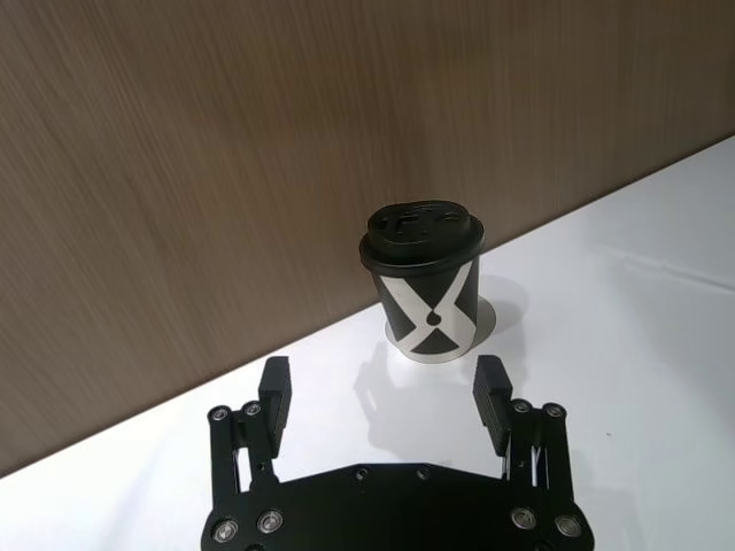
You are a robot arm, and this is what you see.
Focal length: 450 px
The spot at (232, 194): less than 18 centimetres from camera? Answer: no
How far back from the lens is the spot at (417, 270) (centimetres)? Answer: ~29.2 centimetres
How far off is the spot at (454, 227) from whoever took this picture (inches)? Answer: ~11.8 inches
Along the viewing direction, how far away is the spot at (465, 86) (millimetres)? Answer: ~395 millimetres
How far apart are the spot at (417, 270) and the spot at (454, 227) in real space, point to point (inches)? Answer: ~1.5 inches
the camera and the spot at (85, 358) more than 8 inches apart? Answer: yes
